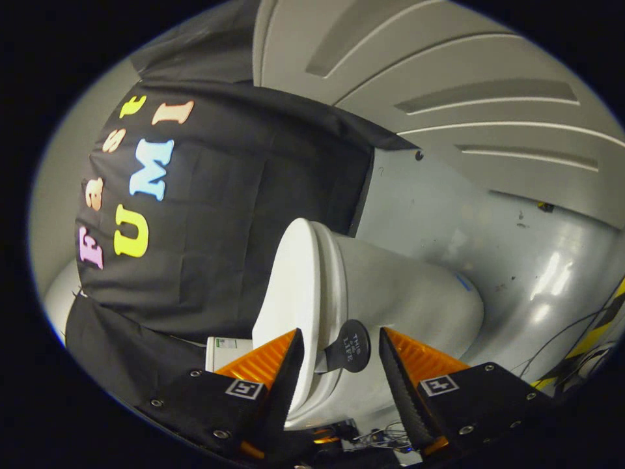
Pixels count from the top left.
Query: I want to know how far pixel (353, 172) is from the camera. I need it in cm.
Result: 98.2 cm from the camera.
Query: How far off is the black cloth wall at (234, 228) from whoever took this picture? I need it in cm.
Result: The black cloth wall at (234, 228) sits about 94.9 cm away.
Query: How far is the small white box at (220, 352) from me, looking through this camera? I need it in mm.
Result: Its depth is about 436 mm.
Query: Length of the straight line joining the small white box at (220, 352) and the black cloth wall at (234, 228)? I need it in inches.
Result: Somewhere around 25.4 in.
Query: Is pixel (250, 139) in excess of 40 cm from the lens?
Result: Yes.
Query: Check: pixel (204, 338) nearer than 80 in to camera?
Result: Yes.
